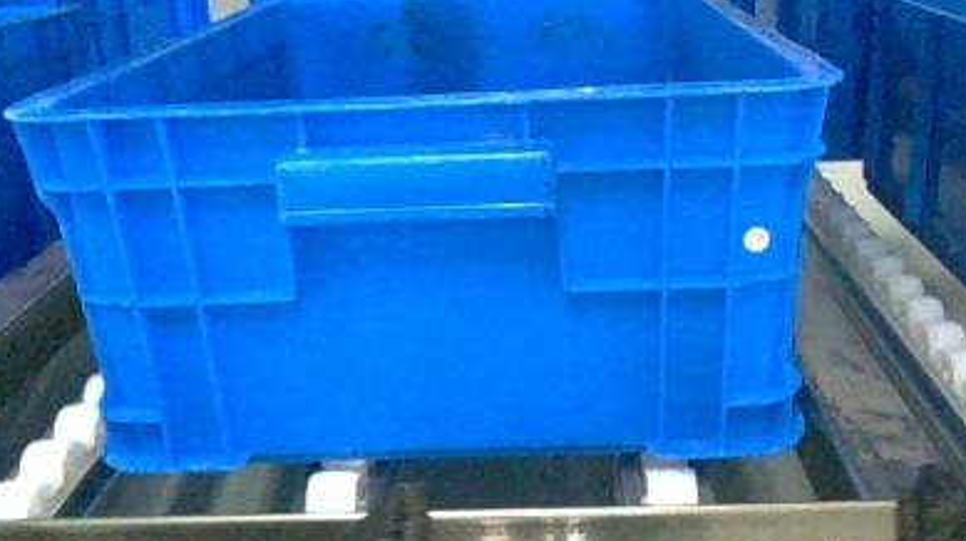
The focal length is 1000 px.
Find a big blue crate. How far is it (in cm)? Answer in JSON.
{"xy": [485, 214], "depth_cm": 36.8}
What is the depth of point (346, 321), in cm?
41.1
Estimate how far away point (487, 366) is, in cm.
42.0
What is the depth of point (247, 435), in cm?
44.0
